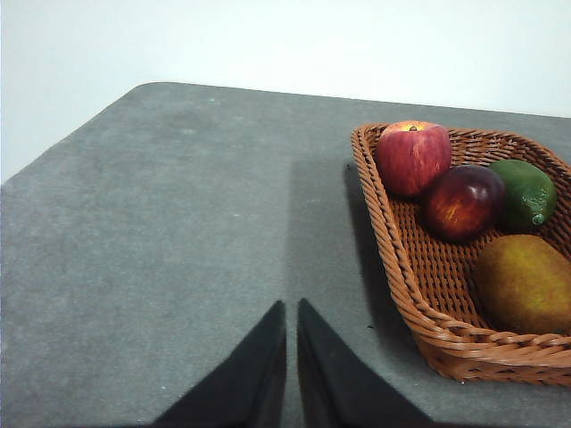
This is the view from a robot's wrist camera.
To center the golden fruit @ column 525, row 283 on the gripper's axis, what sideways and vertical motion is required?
5.5 inches right, 2.2 inches down.
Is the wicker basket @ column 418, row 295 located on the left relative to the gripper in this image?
No.
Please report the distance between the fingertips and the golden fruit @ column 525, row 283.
7.4 inches.
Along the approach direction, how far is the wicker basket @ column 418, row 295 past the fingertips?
3.0 inches.
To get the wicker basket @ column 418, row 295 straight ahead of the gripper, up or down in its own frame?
Down.
